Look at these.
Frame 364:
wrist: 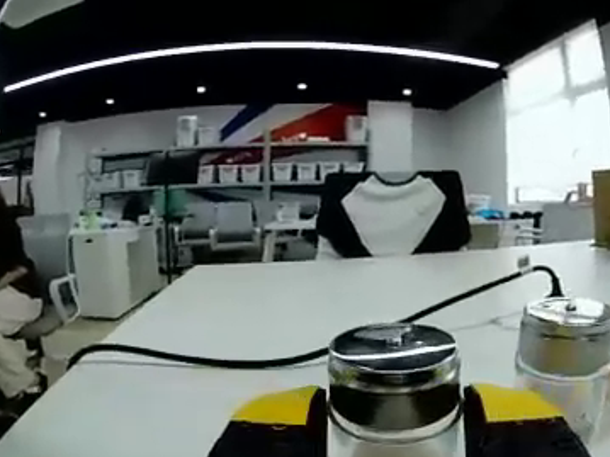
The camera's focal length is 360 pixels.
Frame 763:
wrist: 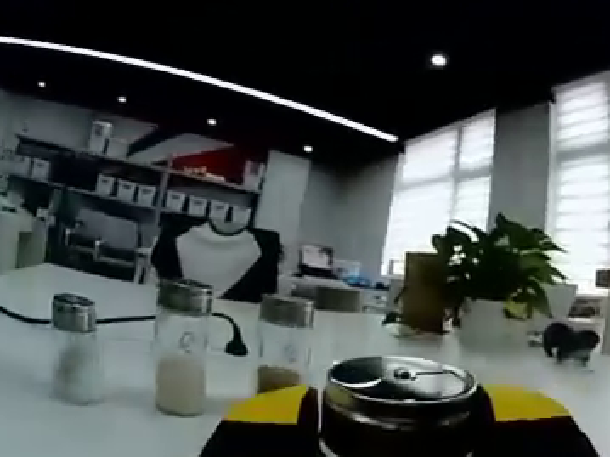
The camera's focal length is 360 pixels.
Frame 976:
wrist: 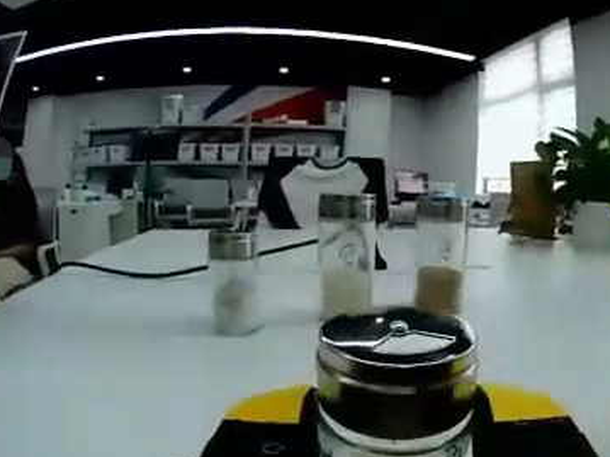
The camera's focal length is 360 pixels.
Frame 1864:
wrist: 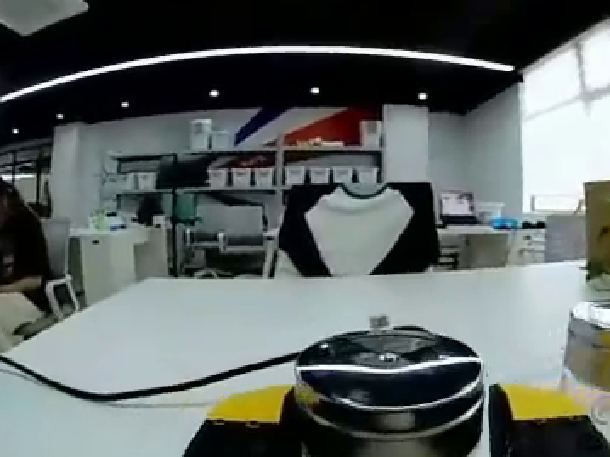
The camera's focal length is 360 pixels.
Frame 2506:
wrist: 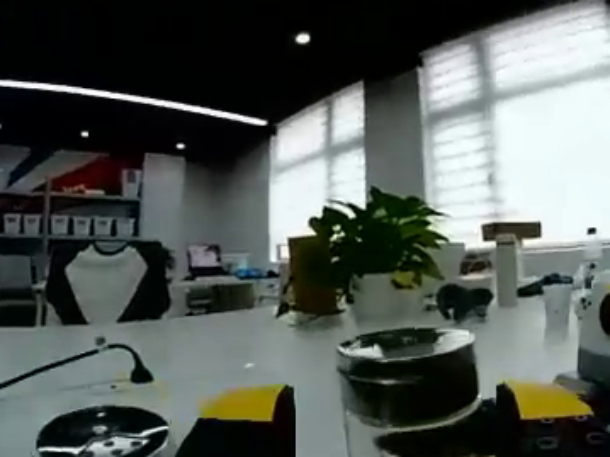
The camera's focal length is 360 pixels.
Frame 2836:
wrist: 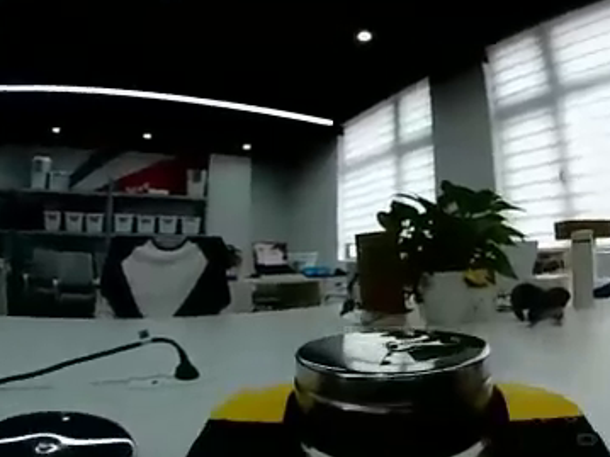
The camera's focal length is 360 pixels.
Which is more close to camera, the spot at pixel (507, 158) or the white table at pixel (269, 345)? the white table at pixel (269, 345)
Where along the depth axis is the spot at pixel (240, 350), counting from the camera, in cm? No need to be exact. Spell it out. sixty-five centimetres
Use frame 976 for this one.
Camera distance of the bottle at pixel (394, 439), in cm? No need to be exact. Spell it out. eight centimetres
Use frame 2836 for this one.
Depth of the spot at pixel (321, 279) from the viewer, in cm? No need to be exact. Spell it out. three hundred twenty-seven centimetres
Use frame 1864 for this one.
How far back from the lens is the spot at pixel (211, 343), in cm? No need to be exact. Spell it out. forty-four centimetres
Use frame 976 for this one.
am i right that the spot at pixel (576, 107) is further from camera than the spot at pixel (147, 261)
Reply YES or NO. YES
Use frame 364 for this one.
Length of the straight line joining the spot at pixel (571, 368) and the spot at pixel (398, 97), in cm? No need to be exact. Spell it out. five hundred sixty-six centimetres
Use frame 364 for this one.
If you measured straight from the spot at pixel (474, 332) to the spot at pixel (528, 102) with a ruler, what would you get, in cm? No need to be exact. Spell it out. four hundred five centimetres
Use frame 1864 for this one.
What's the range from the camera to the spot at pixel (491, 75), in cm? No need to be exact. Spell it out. four hundred ten centimetres
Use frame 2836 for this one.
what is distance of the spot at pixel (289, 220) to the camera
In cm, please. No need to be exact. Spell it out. five hundred seventy-two centimetres
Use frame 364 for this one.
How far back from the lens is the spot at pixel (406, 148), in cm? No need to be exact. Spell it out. five hundred five centimetres
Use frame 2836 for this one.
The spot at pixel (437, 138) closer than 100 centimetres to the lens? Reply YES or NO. NO
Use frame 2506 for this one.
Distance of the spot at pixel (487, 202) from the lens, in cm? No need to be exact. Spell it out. two hundred twenty-eight centimetres
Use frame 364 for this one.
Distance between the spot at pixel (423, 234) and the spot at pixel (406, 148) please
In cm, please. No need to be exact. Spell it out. four hundred thirty-seven centimetres
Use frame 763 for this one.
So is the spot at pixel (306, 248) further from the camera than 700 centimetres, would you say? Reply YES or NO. NO
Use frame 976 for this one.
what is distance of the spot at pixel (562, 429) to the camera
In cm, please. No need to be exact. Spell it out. six centimetres
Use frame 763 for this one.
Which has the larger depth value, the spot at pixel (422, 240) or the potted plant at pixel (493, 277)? the spot at pixel (422, 240)
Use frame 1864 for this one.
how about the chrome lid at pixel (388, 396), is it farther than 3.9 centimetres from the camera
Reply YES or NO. YES
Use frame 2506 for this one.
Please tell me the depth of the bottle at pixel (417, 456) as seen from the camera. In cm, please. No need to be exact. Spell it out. ten centimetres
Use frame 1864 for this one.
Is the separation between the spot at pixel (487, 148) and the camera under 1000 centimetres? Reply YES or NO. YES
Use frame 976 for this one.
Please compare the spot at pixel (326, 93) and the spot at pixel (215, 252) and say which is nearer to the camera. the spot at pixel (215, 252)
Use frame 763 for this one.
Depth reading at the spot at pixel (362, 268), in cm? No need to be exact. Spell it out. four hundred ninety-three centimetres
